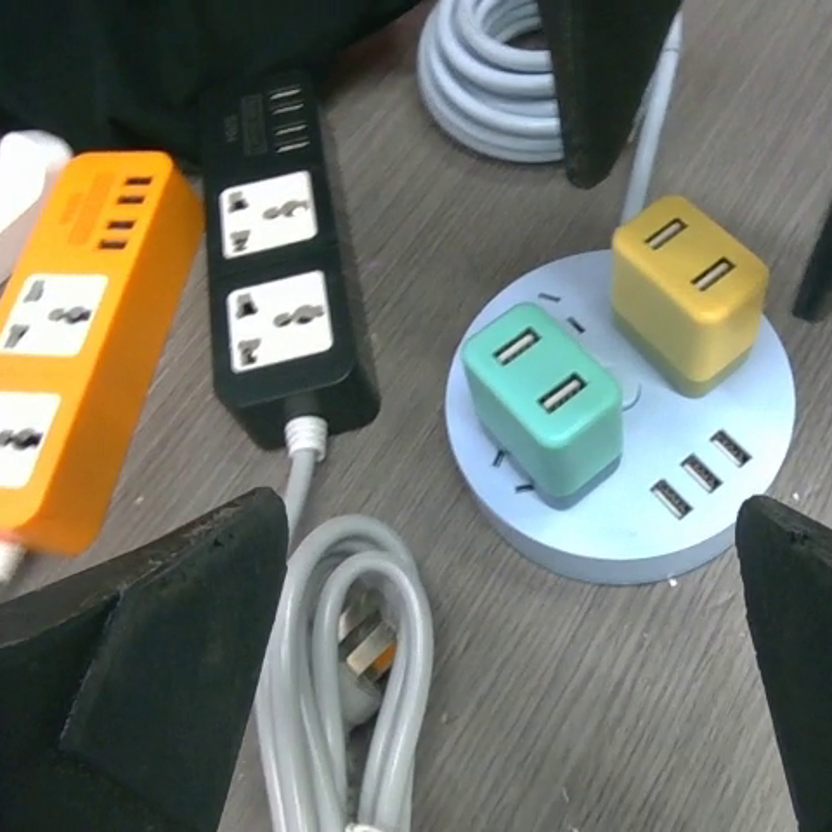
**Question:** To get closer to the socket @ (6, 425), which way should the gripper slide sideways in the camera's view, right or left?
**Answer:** Left.

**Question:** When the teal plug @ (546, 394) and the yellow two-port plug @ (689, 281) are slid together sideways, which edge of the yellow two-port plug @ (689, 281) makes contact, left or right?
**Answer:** Left.

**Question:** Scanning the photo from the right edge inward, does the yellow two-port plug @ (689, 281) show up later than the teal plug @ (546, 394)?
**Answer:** No.

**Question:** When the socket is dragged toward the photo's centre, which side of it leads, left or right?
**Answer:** Right.

